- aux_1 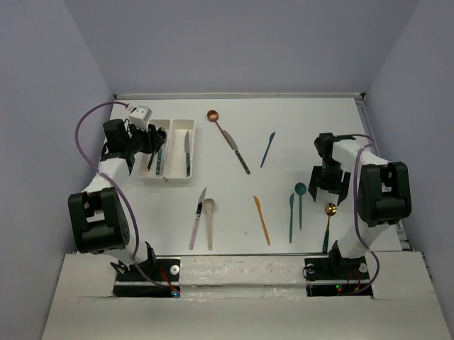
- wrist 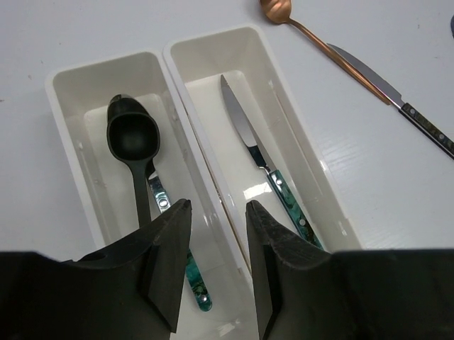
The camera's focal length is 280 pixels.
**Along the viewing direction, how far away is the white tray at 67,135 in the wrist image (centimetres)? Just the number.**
20.9

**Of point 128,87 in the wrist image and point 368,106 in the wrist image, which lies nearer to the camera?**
point 128,87 in the wrist image

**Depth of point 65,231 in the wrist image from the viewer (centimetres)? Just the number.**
25.0

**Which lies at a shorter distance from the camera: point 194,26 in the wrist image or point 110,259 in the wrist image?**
point 110,259 in the wrist image

